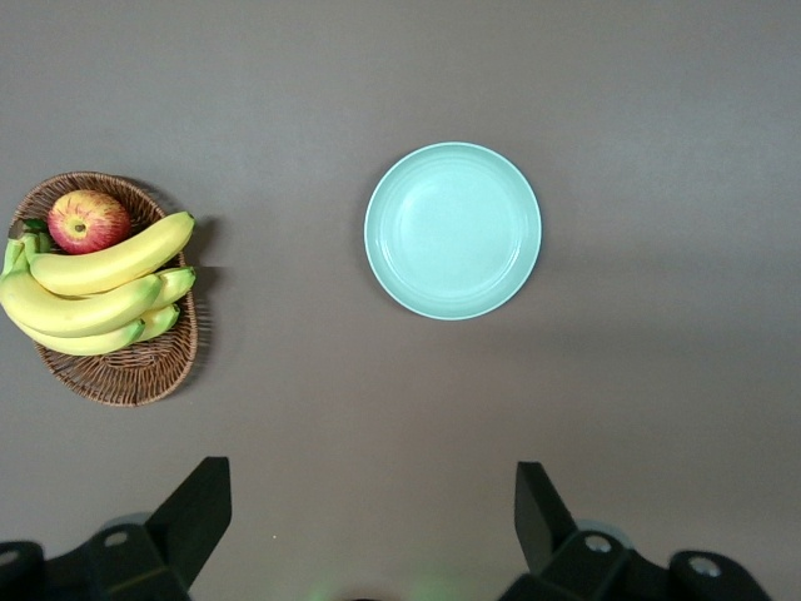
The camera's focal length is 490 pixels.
Q: how far are the fingertips from the plate @ column 453, row 232? I need it in cm. Number only. 43.3
